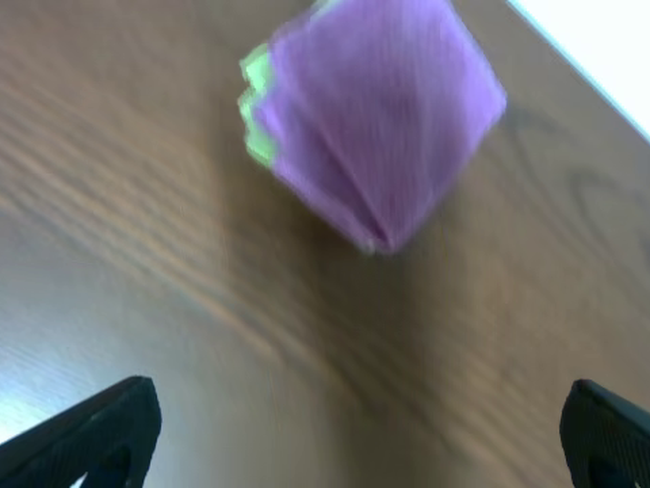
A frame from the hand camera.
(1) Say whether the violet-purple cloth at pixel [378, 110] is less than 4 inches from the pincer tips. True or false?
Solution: False.
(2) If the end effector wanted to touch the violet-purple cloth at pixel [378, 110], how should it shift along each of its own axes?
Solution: Right by 0.4 inches, then up by 1.4 inches, then forward by 6.5 inches.
